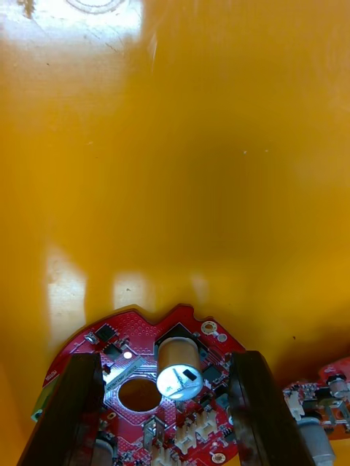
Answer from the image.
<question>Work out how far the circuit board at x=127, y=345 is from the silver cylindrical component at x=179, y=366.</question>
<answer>Estimated: 2.4 centimetres.</answer>
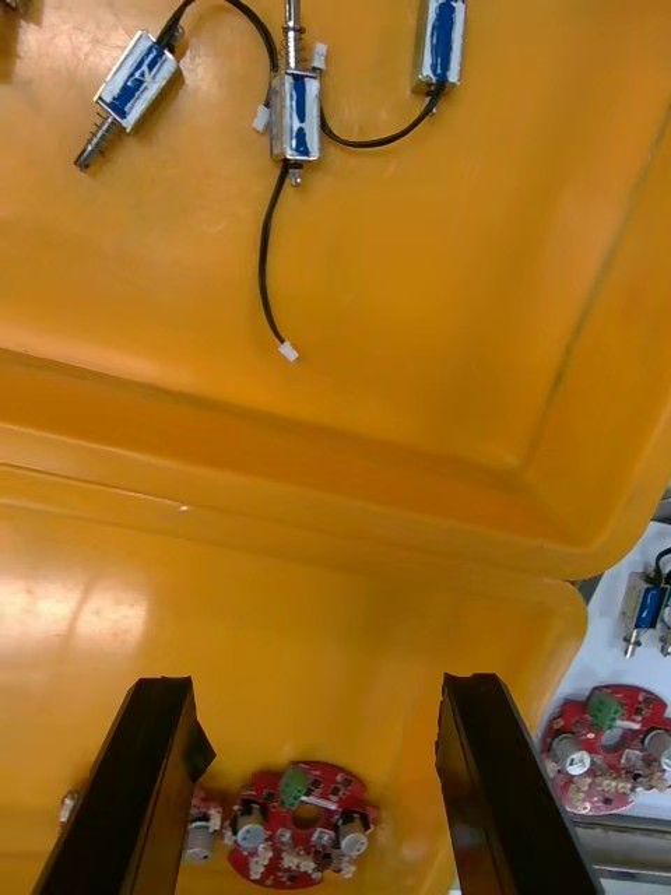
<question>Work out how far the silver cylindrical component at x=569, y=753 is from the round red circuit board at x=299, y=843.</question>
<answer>Estimated: 17.2 centimetres.</answer>
